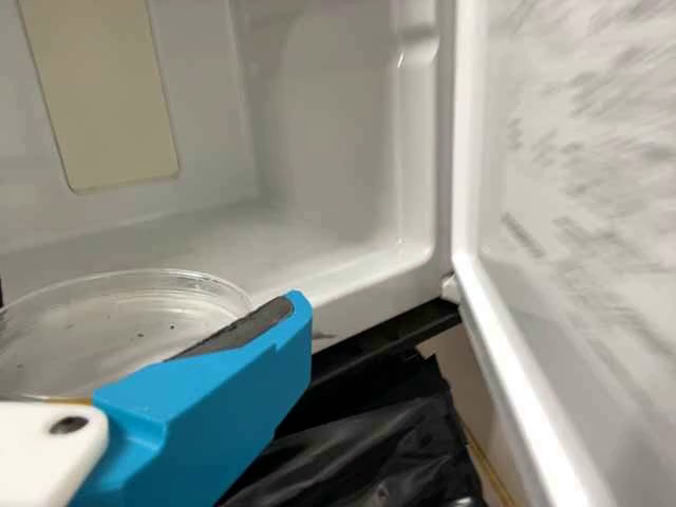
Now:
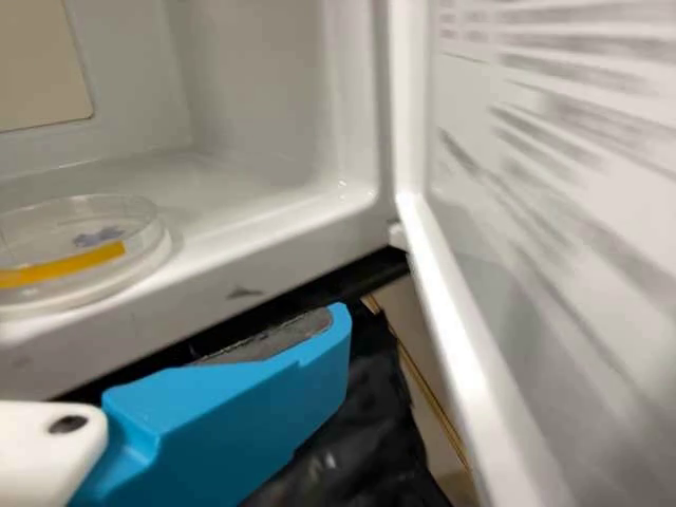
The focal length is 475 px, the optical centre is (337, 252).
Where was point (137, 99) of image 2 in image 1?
[215, 159]
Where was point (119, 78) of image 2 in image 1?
[201, 142]
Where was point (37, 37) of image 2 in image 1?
[136, 108]
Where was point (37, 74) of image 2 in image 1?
[134, 139]
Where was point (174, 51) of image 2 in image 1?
[248, 118]
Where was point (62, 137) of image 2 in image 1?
[150, 192]
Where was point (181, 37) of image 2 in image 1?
[255, 107]
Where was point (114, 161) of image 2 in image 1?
[192, 212]
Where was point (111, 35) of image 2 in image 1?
[197, 106]
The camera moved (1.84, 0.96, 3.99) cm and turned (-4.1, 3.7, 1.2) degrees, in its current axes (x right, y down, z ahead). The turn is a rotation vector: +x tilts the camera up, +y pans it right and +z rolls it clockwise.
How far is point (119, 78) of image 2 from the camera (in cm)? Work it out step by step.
In image 1: (201, 142)
Lens distortion: small
Without the rotation = (201, 142) rotated by (4.1, -3.7, -1.2) degrees = (161, 106)
Disparity in x = 161 − 119 = 42 px
Pixels from centre = 161 − 337 = -176 px
Depth = (focal length × move right − pixels from centre × move ahead) ÷ disparity = (475 × 1.84 − (-176) × 3.99) ÷ 42 = (874 − (-702.24)) ÷ 42 = 1576.24 ÷ 42 = 37.5 cm
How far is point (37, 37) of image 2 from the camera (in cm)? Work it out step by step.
In image 1: (136, 108)
Lens distortion: small
Without the rotation = (136, 108) rotated by (4.1, -3.7, -1.2) degrees = (90, 70)
Disparity in x = 90 − 37 = 53 px
Pixels from centre = 90 − 337 = -247 px
Depth = (focal length × move right − pixels from centre × move ahead) ÷ disparity = (475 × 1.84 − (-247) × 3.99) ÷ 53 = (874 − (-985.53)) ÷ 53 = 1859.53 ÷ 53 = 35.1 cm
